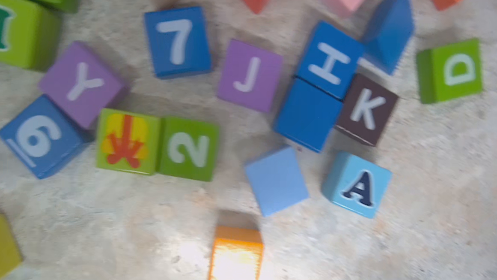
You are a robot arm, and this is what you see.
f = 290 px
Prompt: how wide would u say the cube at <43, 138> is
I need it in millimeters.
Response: 30 mm

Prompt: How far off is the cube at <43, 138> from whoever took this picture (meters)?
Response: 0.141 m

